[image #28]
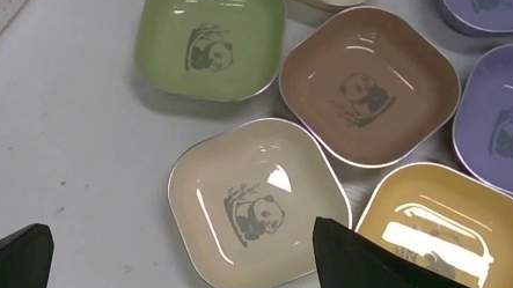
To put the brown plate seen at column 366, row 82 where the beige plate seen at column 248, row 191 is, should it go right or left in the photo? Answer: left
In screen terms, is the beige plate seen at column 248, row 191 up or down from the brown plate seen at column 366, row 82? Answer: down
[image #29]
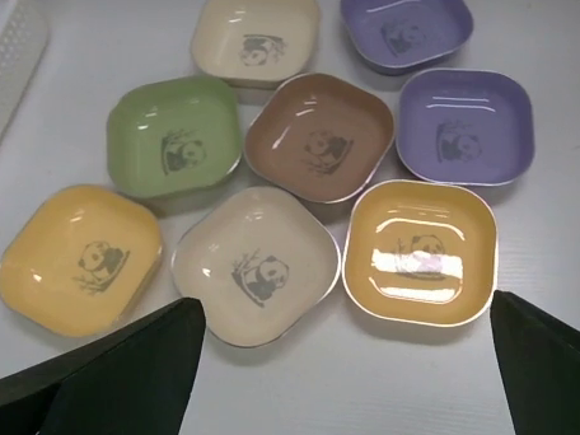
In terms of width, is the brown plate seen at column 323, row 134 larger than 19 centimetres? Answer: No
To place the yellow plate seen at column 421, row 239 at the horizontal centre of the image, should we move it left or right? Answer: left
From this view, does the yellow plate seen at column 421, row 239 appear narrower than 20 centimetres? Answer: Yes
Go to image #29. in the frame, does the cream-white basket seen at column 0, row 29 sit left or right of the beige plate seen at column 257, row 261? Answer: left
